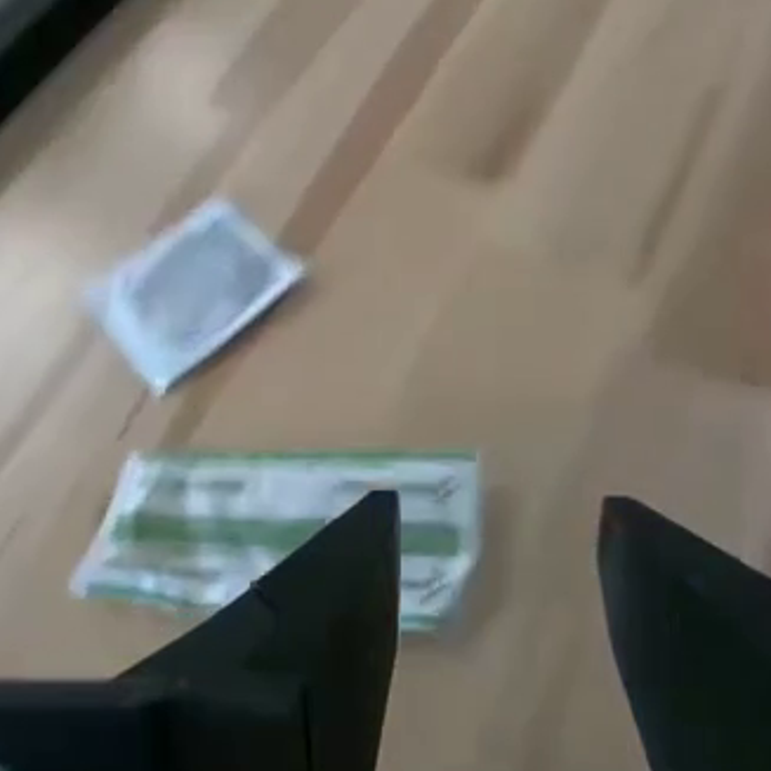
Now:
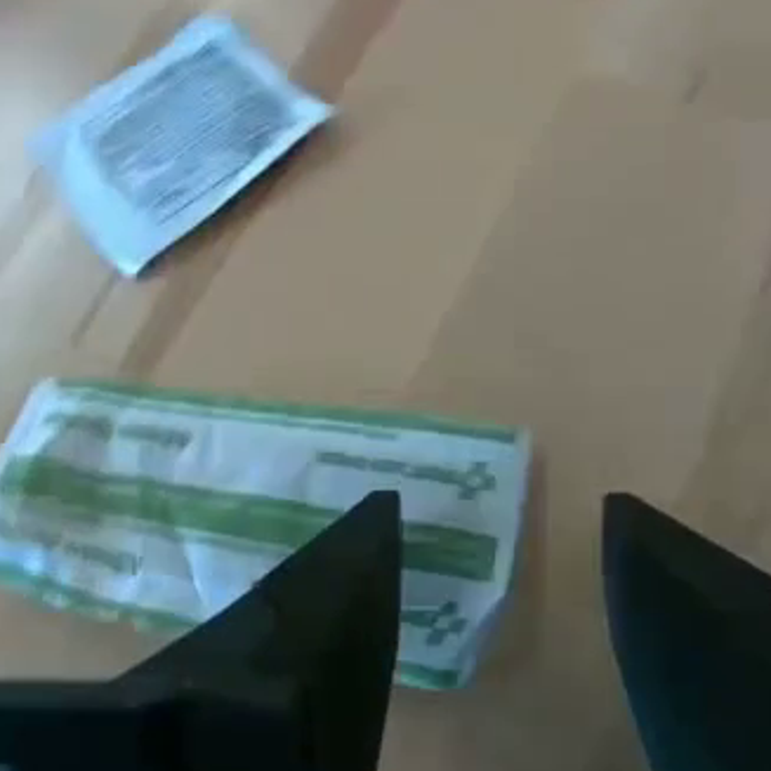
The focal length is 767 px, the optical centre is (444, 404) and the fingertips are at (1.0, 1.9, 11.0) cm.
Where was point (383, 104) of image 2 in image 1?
[342, 267]
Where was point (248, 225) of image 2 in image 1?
[250, 352]
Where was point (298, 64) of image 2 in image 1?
[281, 235]
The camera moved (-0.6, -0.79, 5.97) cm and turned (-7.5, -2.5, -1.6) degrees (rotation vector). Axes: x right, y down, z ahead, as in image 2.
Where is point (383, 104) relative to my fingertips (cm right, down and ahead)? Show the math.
Match in image 1: (342, 267)
Lens distortion: small
With the camera's turn undone = (342, 267) rotated by (7.5, 2.5, 1.6) degrees = (379, 159)
Parallax in y = 159 - 104 = 55 px
Pixels from centre = 159 - 404 = -245 px
Depth = (focal length * move down - pixels from centre * move ahead) / parallax = (767 * (-0.79) - (-245) * 5.97) / 55 = (-605.93 - (-1462.65)) / 55 = 856.72 / 55 = 15.6 cm
Right of the camera = (x - centre x) * depth / focal length = (383 - 444) * 15.6 / 767 = -1.2 cm
Down from the camera = (y - centre y) * depth / focal length = (104 - 404) * 15.6 / 767 = -6.1 cm
Offset = (right, down, depth) - fingertips = (-1.2, -6.1, 15.6) - (1.0, 1.9, 11.0) = (-2.2, -8.0, 4.6) cm
Between the fingers? no
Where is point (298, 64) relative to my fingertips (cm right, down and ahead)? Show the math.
Match in image 1: (281, 235)
Lens distortion: small
With the camera's turn undone = (281, 235) rotated by (7.5, 2.5, 1.6) degrees = (316, 124)
Parallax in y = 124 - 64 = 60 px
Pixels from centre = 124 - 404 = -280 px
Depth = (focal length * move down - pixels from centre * move ahead) / parallax = (767 * (-0.79) - (-280) * 5.97) / 60 = (-605.93 - (-1671.6)) / 60 = 1065.67 / 60 = 17.8 cm
Right of the camera = (x - centre x) * depth / focal length = (298 - 444) * 17.8 / 767 = -3.4 cm
Down from the camera = (y - centre y) * depth / focal length = (64 - 404) * 17.8 / 767 = -7.9 cm
Offset = (right, down, depth) - fingertips = (-3.4, -7.9, 17.8) - (1.0, 1.9, 11.0) = (-4.4, -9.8, 6.8) cm
Between the fingers? no
